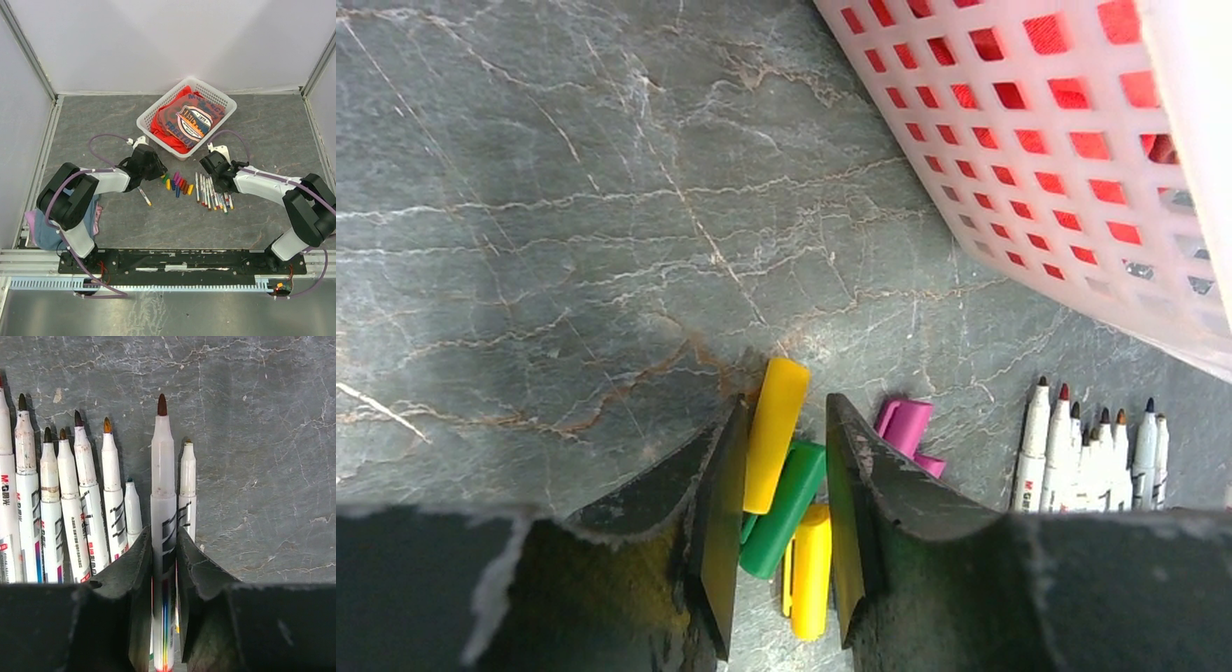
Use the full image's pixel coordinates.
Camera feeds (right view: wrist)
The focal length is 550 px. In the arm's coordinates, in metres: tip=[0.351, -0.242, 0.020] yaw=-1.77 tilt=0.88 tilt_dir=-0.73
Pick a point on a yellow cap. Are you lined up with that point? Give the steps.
Yellow cap: pixel (776, 434)
Going straight down, the gripper lands at: (784, 405)
Offset right in the image ≈ -0.004 m
Offset up in the image ≈ -0.007 m
Image right, in the arm's axes = (cos(yaw), sin(yaw)) = (cos(-1.77), sin(-1.77)) = (-0.198, -0.980)
Image up, in the arm's axes = (-sin(yaw), cos(yaw)) = (0.980, -0.198)
Move = offset right · image right + offset up · image up = -0.004 · (-0.198, -0.980) + (-0.007) · (0.980, -0.198) = (-0.006, 0.005) m
New position = tip + move = (0.351, -0.242) + (-0.006, 0.005) = (0.345, -0.237) m
Distance to move = √((-0.006)² + 0.005²) = 0.008 m
Lined up (within 0.02 m)? 0.008 < 0.02, so yes
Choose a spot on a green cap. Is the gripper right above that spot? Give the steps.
Green cap: pixel (784, 513)
Going straight down, the gripper lands at: (784, 405)
Offset right in the image ≈ 0.000 m
Offset up in the image ≈ -0.032 m
Image right, in the arm's axes = (cos(yaw), sin(yaw)) = (cos(-1.77), sin(-1.77)) = (-0.198, -0.980)
Image up, in the arm's axes = (-sin(yaw), cos(yaw)) = (0.980, -0.198)
Move = offset right · image right + offset up · image up = 0.000 · (-0.198, -0.980) + (-0.032) · (0.980, -0.198) = (-0.031, 0.006) m
New position = tip + move = (0.351, -0.242) + (-0.031, 0.006) = (0.320, -0.236) m
Distance to move = √((-0.031)² + 0.006²) = 0.032 m
Lined up (within 0.02 m)? 0.032 ≥ 0.02, so no
